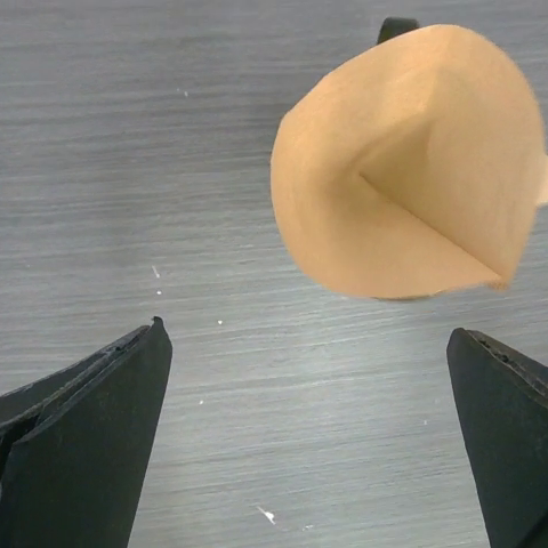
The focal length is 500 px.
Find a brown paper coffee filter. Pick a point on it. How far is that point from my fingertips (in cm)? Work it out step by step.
Where the fingertips would meet: at (311, 336), depth ≈ 14.9 cm
Brown paper coffee filter: at (417, 174), depth ≈ 23.4 cm
Forward = object depth − fingertip depth = 23.4 − 14.9 = 8.5 cm
Right of the fingertips ≈ 4.8 cm
Down from the fingertips ≈ -6.6 cm
Straight-line distance = √(forward² + right² + down²) = √(8.5² + 4.8² + (-6.6)²) = 11.8 cm
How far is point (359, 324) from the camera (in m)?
0.437
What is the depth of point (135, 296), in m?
0.410
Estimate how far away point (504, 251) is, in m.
0.201
